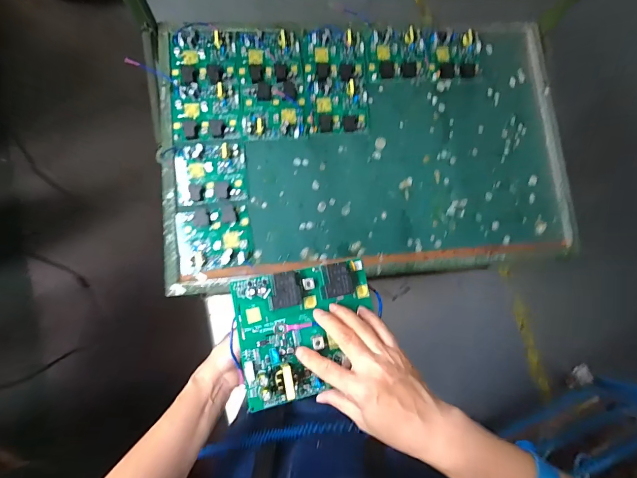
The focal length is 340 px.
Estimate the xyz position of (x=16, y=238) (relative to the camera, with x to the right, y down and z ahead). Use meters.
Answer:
(-0.859, -0.002, 0.985)

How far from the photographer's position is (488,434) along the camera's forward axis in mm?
274

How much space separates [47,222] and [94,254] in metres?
0.160

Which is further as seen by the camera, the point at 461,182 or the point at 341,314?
the point at 461,182

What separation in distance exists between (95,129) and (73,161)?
0.156m

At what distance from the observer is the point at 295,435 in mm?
444

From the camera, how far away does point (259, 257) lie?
662 millimetres

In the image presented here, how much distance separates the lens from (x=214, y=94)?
26.51 inches

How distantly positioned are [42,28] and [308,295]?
147.9 cm

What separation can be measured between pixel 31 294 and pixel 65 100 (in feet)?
2.361

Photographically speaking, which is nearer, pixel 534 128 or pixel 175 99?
pixel 175 99

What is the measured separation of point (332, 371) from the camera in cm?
28.5

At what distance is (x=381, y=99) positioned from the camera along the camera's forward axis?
719 mm

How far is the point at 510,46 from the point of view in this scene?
77.6 centimetres

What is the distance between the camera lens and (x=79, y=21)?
3.977ft

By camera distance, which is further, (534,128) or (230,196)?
(534,128)

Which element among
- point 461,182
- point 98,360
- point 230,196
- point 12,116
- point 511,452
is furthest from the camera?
point 12,116

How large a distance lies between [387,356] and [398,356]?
0.038 ft

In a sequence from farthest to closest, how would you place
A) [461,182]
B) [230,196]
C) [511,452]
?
[461,182] > [230,196] > [511,452]

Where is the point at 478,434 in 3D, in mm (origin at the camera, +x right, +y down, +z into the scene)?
(128, 155, 271)

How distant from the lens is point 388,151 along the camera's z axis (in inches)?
27.79

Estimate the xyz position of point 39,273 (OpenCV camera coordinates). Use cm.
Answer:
(-82.2, 10.0, 102.2)

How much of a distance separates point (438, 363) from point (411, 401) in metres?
0.921
